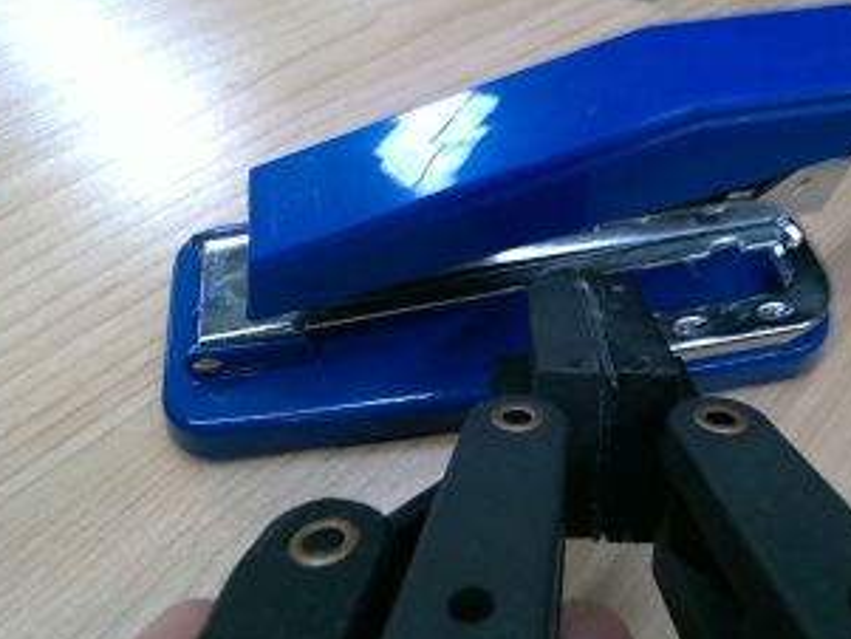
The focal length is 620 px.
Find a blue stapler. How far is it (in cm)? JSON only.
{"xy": [629, 162], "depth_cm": 9.1}
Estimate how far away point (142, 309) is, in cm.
12.8
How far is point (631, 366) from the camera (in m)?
0.066
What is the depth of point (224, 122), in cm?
16.4
